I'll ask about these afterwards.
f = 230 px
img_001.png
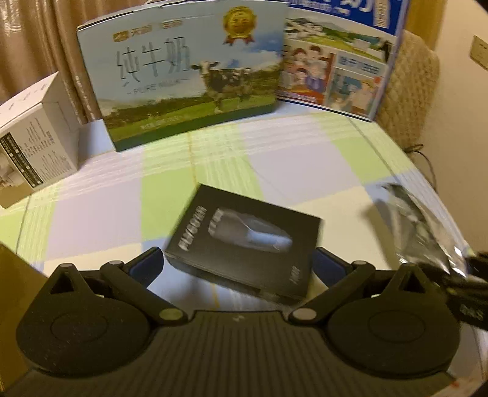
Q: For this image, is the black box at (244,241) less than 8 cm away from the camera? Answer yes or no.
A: no
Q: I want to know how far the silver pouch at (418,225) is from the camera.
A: around 15.6 cm
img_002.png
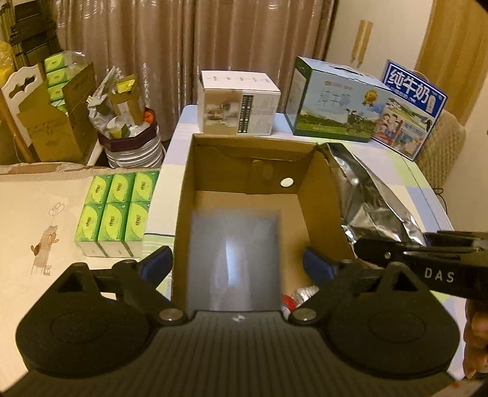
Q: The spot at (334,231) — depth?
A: around 30.8 cm
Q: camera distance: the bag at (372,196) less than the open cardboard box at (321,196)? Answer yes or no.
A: yes
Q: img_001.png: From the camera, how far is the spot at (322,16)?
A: around 26.2 cm
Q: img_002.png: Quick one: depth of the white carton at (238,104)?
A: around 50.4 cm
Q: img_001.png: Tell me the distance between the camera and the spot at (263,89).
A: around 33.6 cm
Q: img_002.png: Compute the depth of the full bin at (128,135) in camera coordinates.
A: around 91.1 cm
